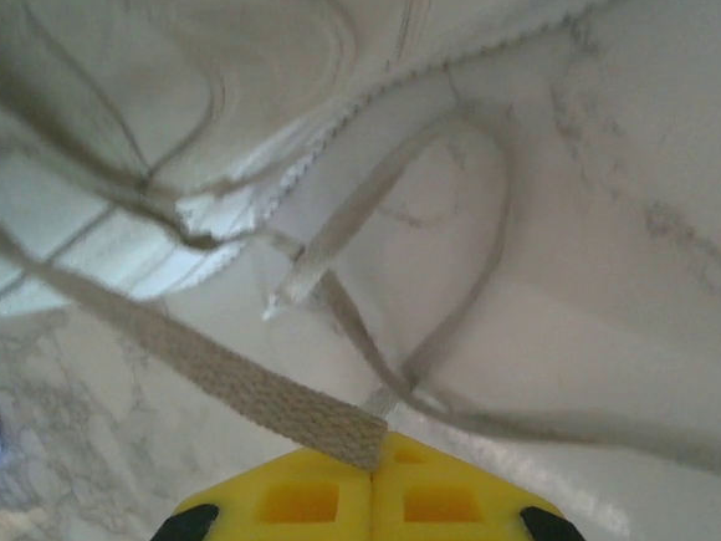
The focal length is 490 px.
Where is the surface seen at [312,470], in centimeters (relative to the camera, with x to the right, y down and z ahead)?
(-0.7, 3.1, 7.5)

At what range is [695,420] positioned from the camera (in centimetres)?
11.2

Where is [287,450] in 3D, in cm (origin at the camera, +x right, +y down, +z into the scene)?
(-2.6, 6.5, 17.7)

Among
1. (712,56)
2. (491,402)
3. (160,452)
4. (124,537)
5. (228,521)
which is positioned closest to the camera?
(228,521)

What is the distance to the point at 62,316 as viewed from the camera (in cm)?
23.4

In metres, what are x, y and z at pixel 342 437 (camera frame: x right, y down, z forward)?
(-0.003, 0.026, 0.077)

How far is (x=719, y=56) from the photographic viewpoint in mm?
100

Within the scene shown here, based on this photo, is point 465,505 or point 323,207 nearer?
point 465,505

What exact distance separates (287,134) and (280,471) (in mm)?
100

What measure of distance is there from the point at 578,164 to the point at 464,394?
0.227 feet

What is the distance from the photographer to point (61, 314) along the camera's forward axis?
23.5 centimetres

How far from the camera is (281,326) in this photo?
16.9 cm

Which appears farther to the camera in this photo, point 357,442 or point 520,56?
point 520,56

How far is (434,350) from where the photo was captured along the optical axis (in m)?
0.142

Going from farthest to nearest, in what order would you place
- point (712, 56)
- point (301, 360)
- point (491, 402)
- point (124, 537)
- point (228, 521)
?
1. point (124, 537)
2. point (301, 360)
3. point (491, 402)
4. point (712, 56)
5. point (228, 521)

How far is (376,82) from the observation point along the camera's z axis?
13.7cm

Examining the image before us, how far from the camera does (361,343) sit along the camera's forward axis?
0.154 meters

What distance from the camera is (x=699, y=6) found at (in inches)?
3.93

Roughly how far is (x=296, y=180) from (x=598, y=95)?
89mm

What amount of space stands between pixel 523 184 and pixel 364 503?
8.8cm

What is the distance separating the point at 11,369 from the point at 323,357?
0.207m

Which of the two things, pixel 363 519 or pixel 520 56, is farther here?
pixel 520 56

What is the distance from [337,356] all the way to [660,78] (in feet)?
0.377
